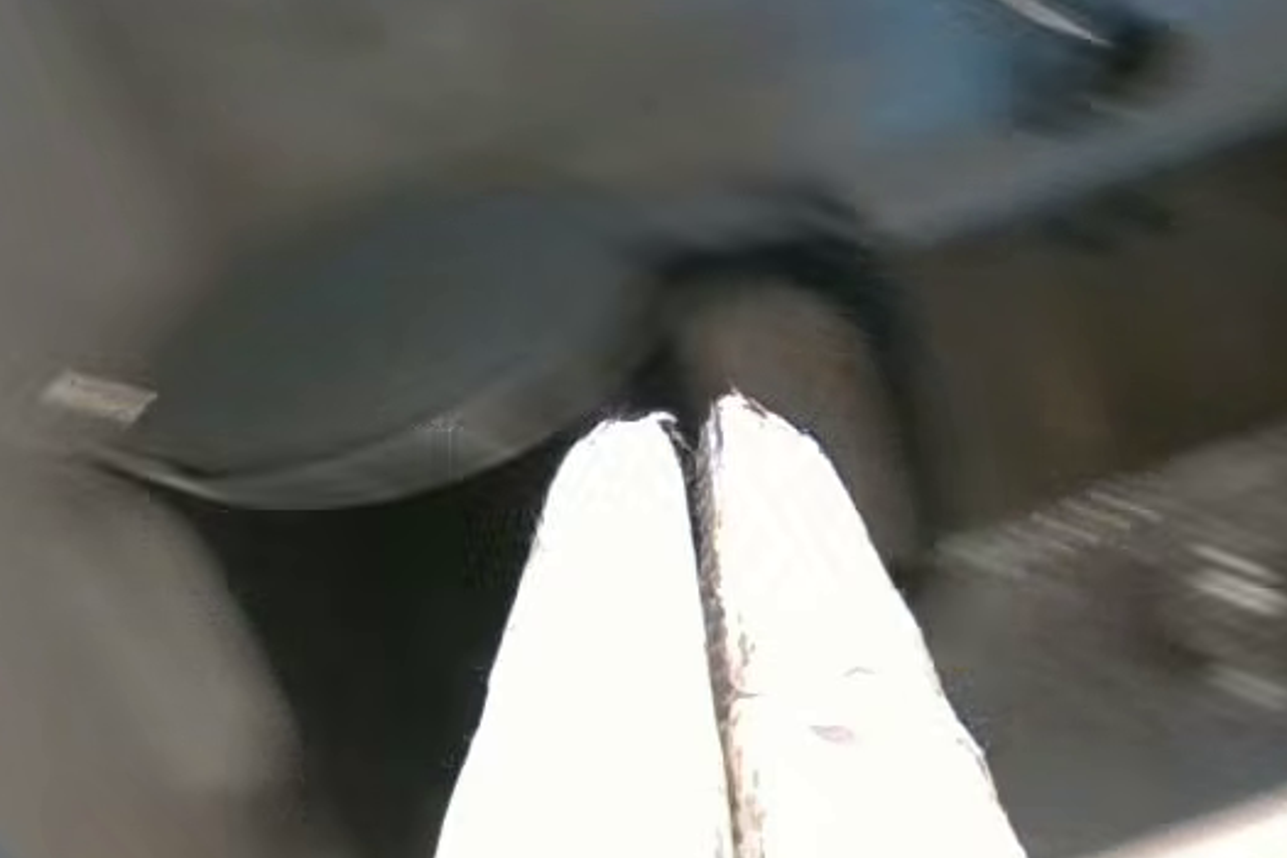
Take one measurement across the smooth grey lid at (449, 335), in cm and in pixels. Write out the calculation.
Physical span ≈ 12.1 cm
Endpoints: (133, 422), (649, 281)
Span in the image = sqrt((649 - 133)^2 + (422 - 281)^2) = 535 px
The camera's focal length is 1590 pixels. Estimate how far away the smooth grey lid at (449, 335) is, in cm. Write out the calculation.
Distance from the camera = focal length * physical span / span in the image = 1590 * 12.1 / 535 = 36.0 cm
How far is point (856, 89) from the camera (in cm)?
80.7
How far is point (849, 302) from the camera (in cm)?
37.5
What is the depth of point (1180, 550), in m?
0.862
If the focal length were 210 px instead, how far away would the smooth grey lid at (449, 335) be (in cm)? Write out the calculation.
Distance from the camera = focal length * physical span / span in the image = 210 * 12.1 / 535 = 4.7 cm
